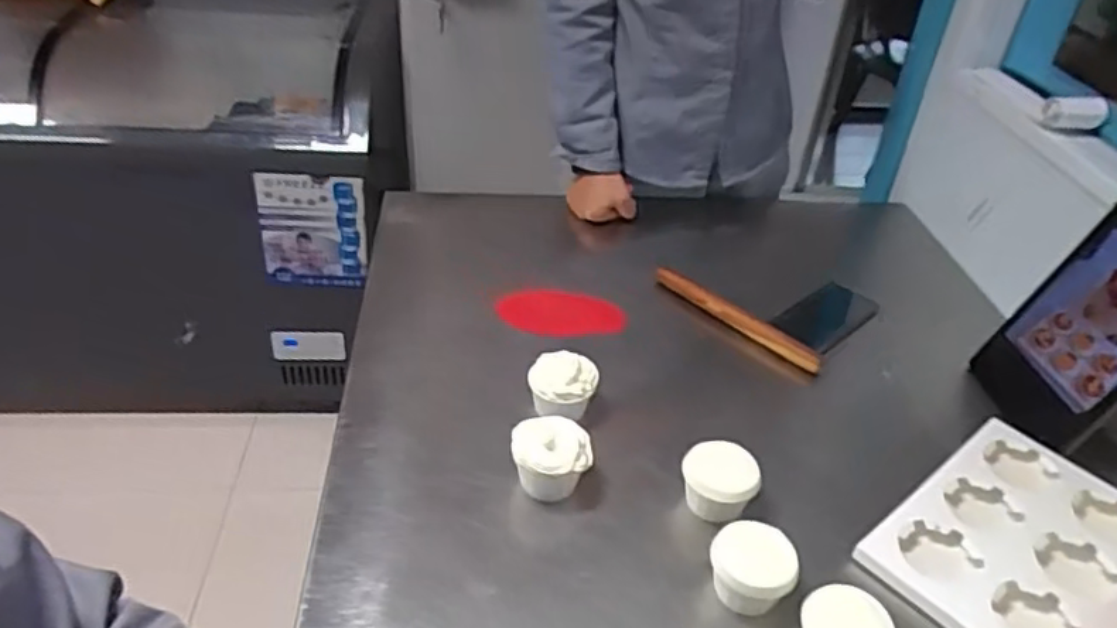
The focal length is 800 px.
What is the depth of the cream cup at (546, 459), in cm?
71.8
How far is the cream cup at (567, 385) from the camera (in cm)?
80.0
